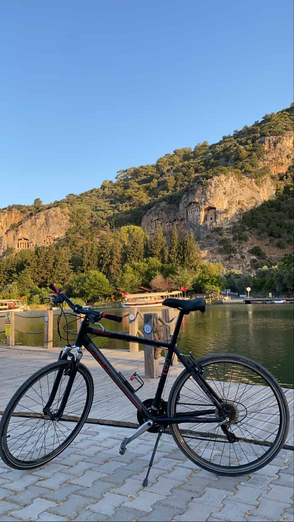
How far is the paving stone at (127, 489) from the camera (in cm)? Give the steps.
Edge pixels: (114, 492), (141, 482)
Actual size ≈ 16.3 cm
Size in the image = √((141 - 114)² + (492 - 482)²) = 29 px
Focal length ≈ 370 px
Distance = focal length · actual size / size in the image = 370 · 16.3 / 29 = 208.0 cm
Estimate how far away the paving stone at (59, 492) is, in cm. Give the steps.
Edge pixels: (41, 496), (80, 488)
Actual size ≈ 21.3 cm
Size in the image = √((80 - 41)² + (496 - 488)²) = 40 px
Distance = focal length · actual size / size in the image = 370 · 21.3 / 40 = 197.0 cm
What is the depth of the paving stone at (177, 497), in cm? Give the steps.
Edge pixels: (161, 500), (192, 499)
Actual size ≈ 16.6 cm
Size in the image = √((192 - 161)² + (500 - 499)²) = 31 px
Distance = focal length · actual size / size in the image = 370 · 16.6 / 31 = 198.1 cm
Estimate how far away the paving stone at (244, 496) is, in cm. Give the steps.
Edge pixels: (227, 498), (256, 501)
Actual size ≈ 15.8 cm
Size in the image = √((256 - 227)² + (501 - 498)²) = 29 px
Distance = focal length · actual size / size in the image = 370 · 15.8 / 29 = 201.6 cm
